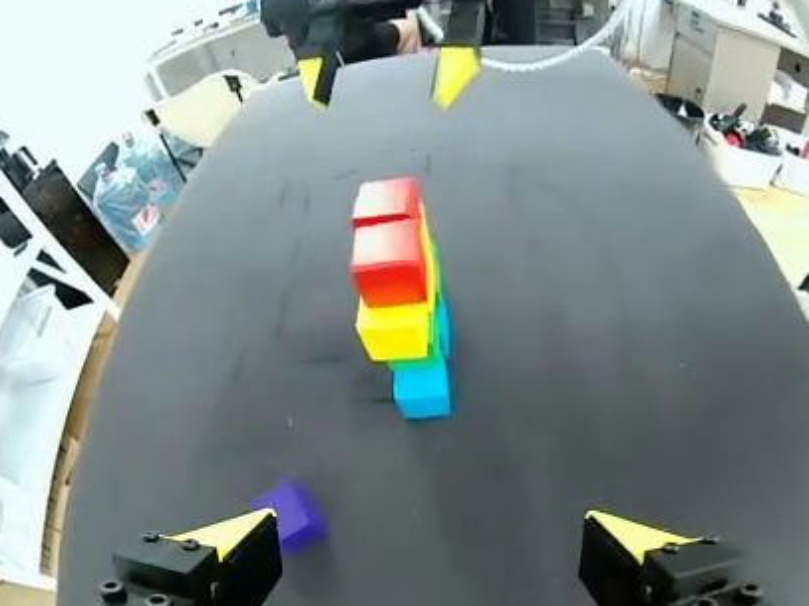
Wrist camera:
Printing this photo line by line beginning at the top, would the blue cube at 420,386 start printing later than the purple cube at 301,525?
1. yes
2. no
2
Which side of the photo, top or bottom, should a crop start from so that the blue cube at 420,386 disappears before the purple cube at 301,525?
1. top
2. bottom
1
